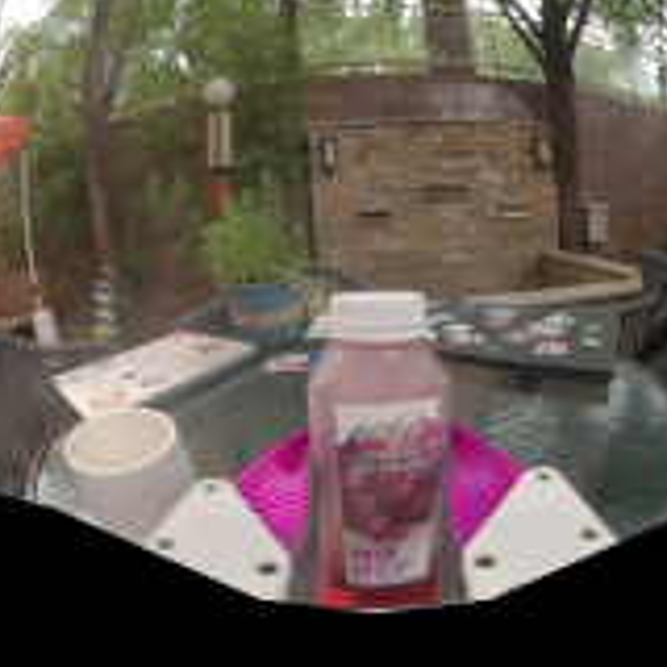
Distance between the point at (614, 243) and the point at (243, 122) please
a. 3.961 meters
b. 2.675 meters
a
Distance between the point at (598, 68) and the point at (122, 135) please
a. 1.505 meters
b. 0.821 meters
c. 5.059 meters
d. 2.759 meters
c
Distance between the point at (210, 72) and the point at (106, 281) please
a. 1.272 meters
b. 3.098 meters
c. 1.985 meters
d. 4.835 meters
c
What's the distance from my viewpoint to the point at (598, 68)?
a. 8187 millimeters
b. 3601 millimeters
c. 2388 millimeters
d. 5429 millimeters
c
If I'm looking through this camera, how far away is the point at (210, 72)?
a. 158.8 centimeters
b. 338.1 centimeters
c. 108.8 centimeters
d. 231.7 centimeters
d
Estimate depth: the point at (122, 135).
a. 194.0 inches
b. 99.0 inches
b
